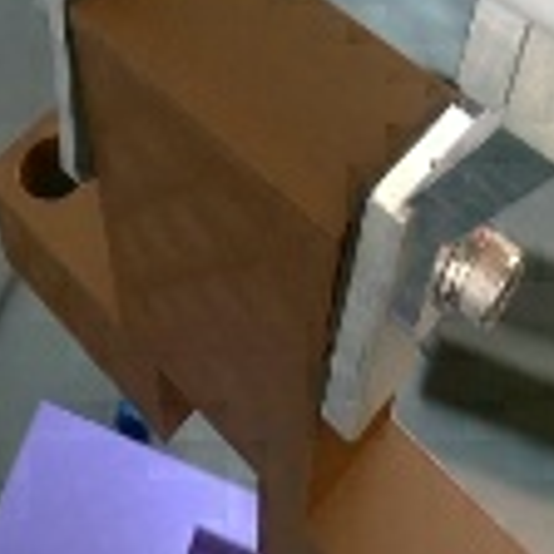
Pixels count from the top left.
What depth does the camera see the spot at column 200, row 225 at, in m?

About 0.146 metres.

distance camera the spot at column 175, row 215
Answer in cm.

The spot at column 175, row 215 sits about 15.2 centimetres away.

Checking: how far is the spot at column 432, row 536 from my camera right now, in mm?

The camera is 179 millimetres from the spot at column 432, row 536.

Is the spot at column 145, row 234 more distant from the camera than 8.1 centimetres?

Yes.

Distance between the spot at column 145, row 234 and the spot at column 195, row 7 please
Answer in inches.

Close to 1.5 inches.

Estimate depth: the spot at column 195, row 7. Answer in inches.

It's roughly 5.8 inches from the lens.

